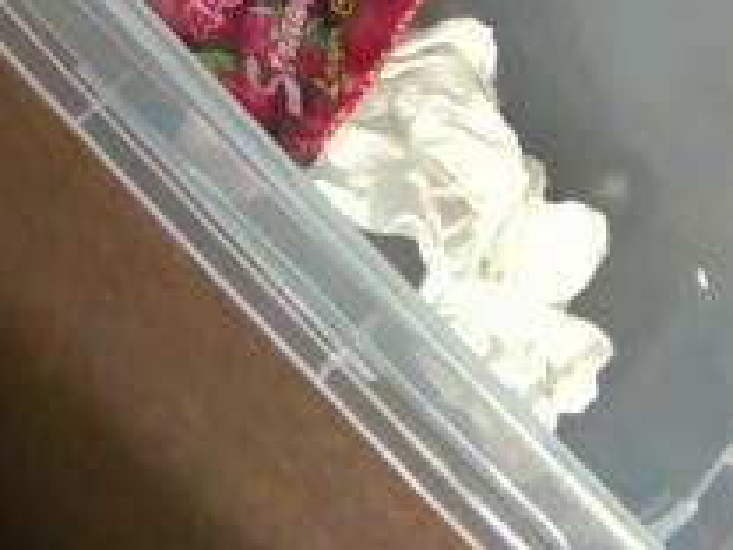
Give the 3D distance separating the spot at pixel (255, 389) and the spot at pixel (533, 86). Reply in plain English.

They're about 109 mm apart.

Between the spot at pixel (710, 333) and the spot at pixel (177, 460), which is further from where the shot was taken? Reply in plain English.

I think the spot at pixel (710, 333).

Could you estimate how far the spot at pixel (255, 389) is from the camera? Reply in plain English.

283 mm.

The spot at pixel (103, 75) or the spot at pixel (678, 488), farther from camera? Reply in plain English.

My answer is the spot at pixel (678, 488).

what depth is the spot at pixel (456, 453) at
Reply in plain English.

It's 300 mm away.

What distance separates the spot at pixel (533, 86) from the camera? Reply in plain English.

The depth is 308 mm.

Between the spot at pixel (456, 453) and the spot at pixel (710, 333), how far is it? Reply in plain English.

84 mm

